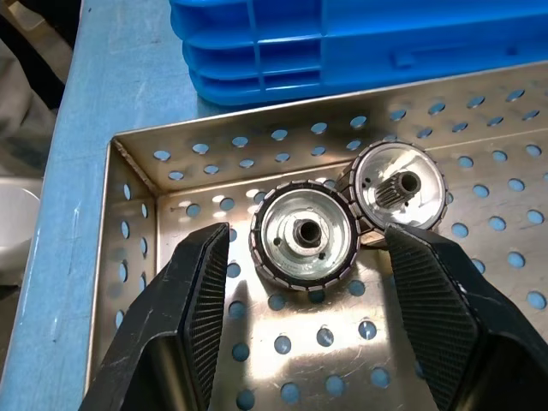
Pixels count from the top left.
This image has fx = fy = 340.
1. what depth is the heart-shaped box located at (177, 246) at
not in this picture
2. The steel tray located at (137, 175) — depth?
0.127 metres
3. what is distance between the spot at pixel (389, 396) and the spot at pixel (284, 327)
0.039 metres
